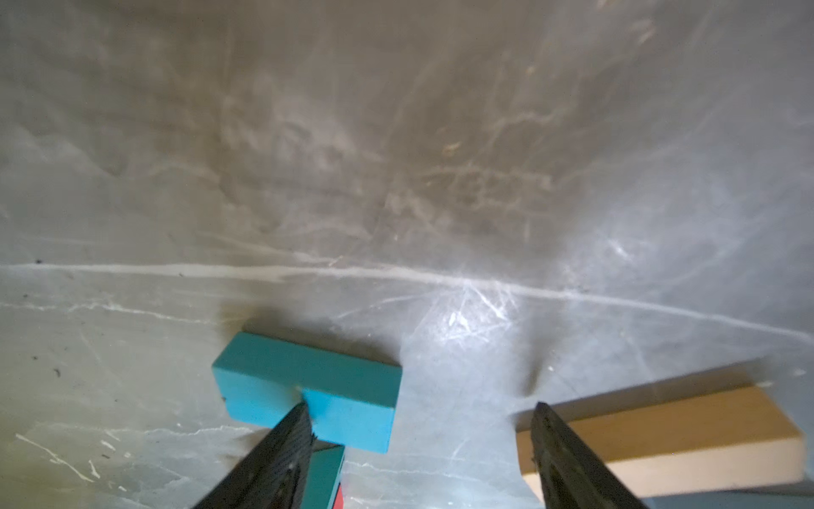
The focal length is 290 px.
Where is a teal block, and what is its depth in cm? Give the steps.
Location: (269, 373)
Edge pixels: (213, 369), (394, 411)
Span in pixels = sqrt((394 - 213)^2 + (411 - 369)^2) = 186 px
True span: about 6.1 cm
Depth = focal length * true span / span in pixels = 290 * 6.1 / 186 = 9.5 cm
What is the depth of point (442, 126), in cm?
6.2
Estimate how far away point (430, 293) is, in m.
0.085
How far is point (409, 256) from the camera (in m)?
0.080
